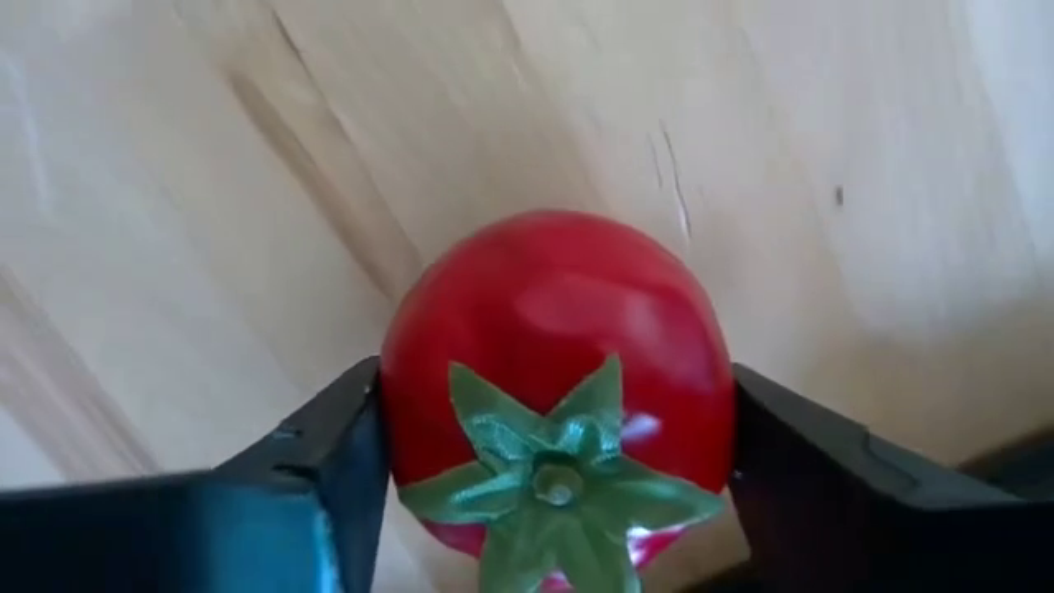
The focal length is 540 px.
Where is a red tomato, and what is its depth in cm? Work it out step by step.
Pixel: (557, 387)
Edges: (386, 401), (733, 401)
Apparent size = 733 - 386 = 347 px
Physical size ~ 5.6 cm
Depth = focal length * physical size / apparent size = 540 * 5.6 / 347 = 8.7 cm
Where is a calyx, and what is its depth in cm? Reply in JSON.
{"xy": [552, 470], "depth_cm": 7.9}
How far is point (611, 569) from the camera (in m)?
0.07
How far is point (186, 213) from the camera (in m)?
0.14
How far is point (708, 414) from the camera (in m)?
0.09
